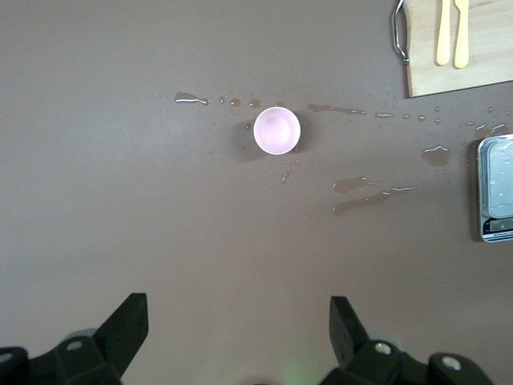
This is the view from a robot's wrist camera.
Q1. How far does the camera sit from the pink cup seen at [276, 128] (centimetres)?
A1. 52.1 centimetres

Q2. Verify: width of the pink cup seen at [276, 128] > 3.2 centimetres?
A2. yes

